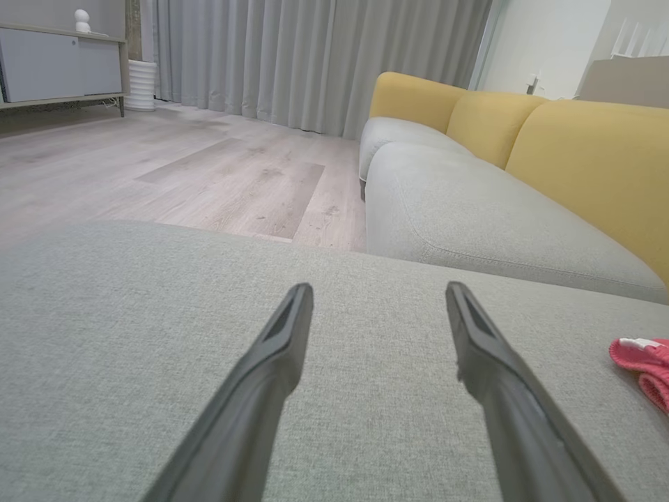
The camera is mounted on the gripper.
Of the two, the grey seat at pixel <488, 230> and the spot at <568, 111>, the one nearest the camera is the grey seat at pixel <488, 230>.
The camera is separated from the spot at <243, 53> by 333 centimeters.
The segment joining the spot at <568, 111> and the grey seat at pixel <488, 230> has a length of 92 centimeters.
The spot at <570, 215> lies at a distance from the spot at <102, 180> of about 168 centimeters.
